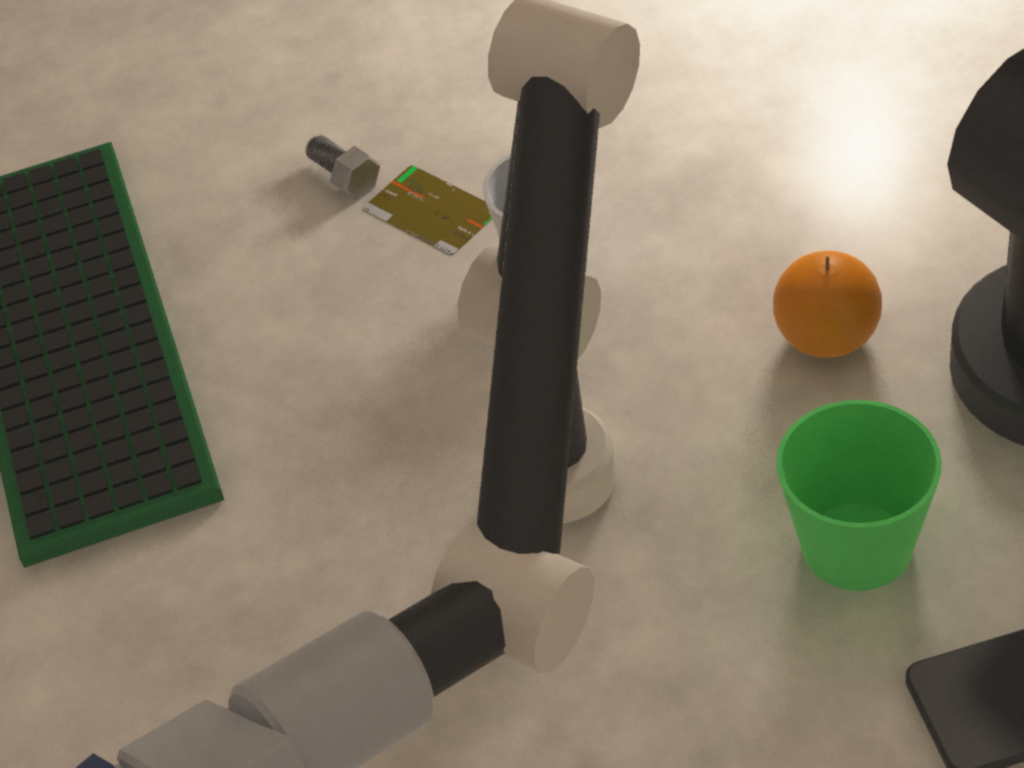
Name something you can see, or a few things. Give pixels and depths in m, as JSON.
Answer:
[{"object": "bolt", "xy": [344, 165], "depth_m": 1.413}, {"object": "card", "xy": [430, 209], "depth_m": 1.417}]

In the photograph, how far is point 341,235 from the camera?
4.631ft

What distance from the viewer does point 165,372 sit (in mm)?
1321

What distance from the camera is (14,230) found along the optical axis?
1434mm

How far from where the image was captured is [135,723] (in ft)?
3.82

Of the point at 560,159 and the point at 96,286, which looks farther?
the point at 96,286

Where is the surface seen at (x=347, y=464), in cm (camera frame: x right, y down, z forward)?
(-10.4, 5.1, 127.3)

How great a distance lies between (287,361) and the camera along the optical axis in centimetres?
133.8

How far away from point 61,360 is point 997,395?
23.90 inches

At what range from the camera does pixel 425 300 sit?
1360 millimetres

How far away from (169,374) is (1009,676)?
57.0 cm

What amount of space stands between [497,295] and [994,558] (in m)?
0.33

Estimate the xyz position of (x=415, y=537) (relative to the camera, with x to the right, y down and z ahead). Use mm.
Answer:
(-59, 94, 1229)

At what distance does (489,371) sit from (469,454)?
70 mm

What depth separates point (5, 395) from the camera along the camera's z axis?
1325mm

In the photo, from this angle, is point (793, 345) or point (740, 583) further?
point (793, 345)

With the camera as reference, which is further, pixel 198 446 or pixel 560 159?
pixel 198 446

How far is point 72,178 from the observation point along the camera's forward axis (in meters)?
1.46
